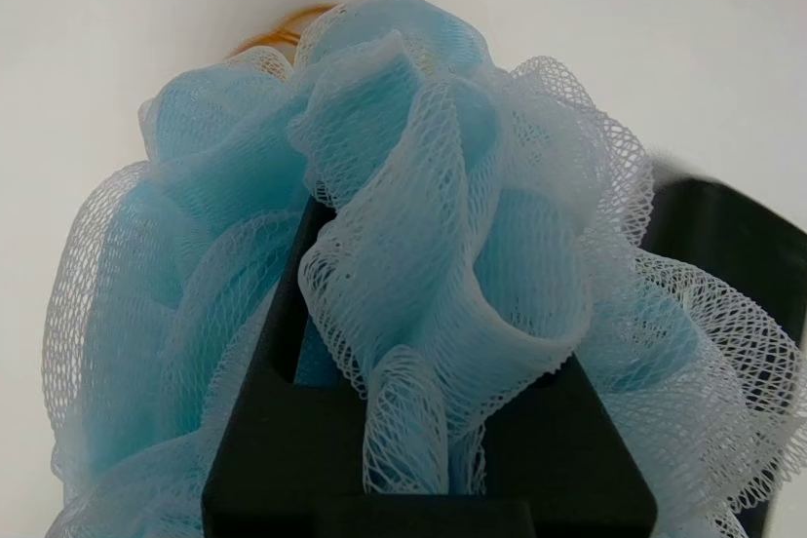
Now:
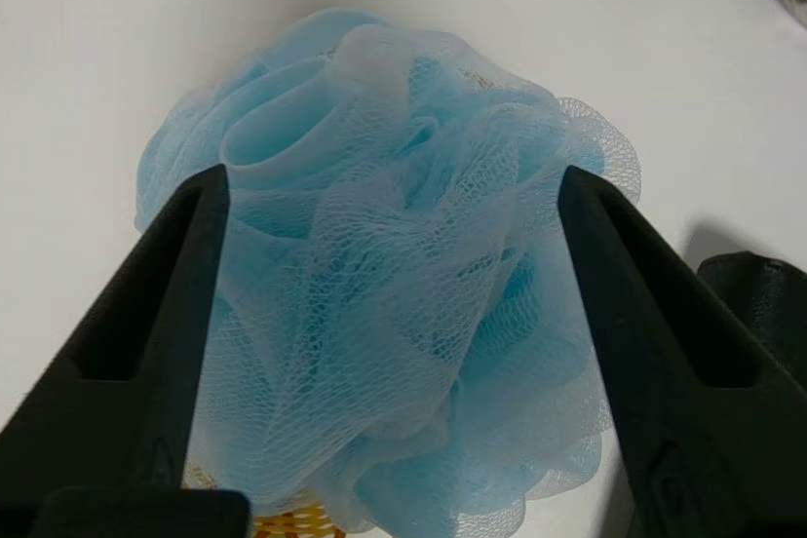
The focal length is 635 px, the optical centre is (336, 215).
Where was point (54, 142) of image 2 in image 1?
[58, 106]
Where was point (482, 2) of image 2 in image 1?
out of view
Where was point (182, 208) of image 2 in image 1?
on the gripper
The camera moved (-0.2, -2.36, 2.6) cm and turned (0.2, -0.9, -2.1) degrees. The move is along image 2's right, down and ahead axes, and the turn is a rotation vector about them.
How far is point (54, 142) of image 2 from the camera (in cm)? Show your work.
Same point in image 1: (58, 106)
Lens distortion: small
Without the rotation = (58, 106) rotated by (-0.2, 0.9, 2.1) degrees = (74, 99)
Parallax in y = 99 − 142 = -43 px
Pixels from centre = 99 − 215 = -116 px
Depth = (focal length × move down − pixels from centre × move ahead) ÷ parallax = (635 × (-2.36) − (-116) × 2.6) ÷ (-43) = (-1498.6 − (-301.6)) ÷ (-43) = -1197 ÷ (-43) = 27.8 cm
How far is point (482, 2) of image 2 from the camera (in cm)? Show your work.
Same point in image 1: out of view, so can't triangulate
Depth by eye ≈ 28.7 cm
